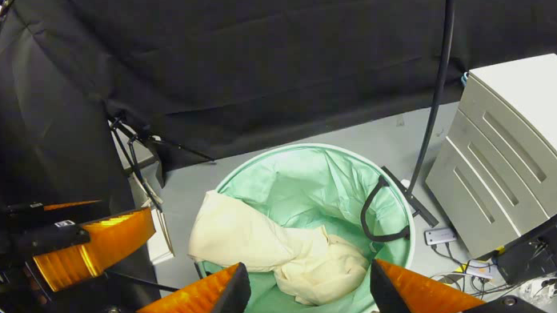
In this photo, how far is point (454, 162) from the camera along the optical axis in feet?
1.92

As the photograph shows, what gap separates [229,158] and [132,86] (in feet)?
1.74

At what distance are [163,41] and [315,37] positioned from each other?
0.50m

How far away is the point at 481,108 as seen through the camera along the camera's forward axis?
1.394 ft

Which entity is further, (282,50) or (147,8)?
(282,50)

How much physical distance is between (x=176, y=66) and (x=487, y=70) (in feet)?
2.98

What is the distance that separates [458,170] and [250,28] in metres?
0.79

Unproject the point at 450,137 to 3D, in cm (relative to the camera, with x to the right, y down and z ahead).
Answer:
(46.4, -5.7, 57.8)

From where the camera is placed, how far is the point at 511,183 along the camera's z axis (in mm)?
382

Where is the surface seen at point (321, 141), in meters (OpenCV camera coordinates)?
(0.176, -0.071, 1.043)

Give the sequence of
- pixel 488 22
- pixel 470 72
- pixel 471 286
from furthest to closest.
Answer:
pixel 488 22 > pixel 471 286 > pixel 470 72

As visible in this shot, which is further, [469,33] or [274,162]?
[469,33]

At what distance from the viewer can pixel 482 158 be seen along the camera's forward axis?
0.47m

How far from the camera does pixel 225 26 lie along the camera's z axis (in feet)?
2.28

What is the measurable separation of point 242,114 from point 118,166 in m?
0.56

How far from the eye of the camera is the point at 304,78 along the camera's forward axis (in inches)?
34.69

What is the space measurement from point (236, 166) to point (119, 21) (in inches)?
30.94

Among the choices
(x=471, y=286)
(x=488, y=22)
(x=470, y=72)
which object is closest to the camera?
(x=470, y=72)

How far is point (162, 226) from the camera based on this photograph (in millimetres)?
933

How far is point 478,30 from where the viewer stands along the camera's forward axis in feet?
2.47

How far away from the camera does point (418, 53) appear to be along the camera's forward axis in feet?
2.76

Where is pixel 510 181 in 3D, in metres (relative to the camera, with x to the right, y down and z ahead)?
(0.502, 0.067, 0.387)
